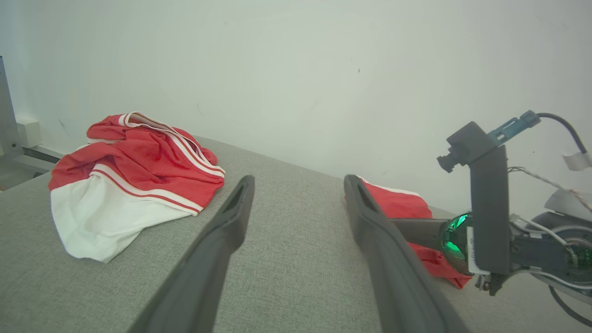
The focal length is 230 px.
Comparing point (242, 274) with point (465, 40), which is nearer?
point (242, 274)

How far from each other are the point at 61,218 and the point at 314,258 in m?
0.284

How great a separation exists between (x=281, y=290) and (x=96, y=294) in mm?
169

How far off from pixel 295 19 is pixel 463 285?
2.152 ft

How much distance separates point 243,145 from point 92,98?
0.510 meters

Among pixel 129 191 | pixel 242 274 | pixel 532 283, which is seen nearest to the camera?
pixel 242 274

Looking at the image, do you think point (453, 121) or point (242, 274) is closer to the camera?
point (242, 274)

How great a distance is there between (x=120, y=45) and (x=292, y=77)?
506 millimetres

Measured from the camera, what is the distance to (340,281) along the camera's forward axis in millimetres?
261

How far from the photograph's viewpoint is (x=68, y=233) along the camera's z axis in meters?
0.217

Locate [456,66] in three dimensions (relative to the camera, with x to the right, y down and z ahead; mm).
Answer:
(421, -288, 578)

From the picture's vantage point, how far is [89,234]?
219mm

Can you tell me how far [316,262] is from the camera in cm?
27.6

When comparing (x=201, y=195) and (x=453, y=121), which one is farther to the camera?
(x=453, y=121)

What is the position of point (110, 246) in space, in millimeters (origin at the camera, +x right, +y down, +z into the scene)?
(-185, 71, 214)

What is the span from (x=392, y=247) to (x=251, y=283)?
0.203m

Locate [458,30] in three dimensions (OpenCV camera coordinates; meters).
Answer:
(0.406, -0.366, 0.545)

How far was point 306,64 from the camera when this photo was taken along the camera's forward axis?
1.990ft

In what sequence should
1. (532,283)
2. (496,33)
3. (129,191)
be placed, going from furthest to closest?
(496,33) → (532,283) → (129,191)

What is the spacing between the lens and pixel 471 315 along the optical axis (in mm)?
269

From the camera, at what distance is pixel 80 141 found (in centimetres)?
75.2

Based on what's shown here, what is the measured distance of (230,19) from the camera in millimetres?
575

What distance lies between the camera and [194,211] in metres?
0.287
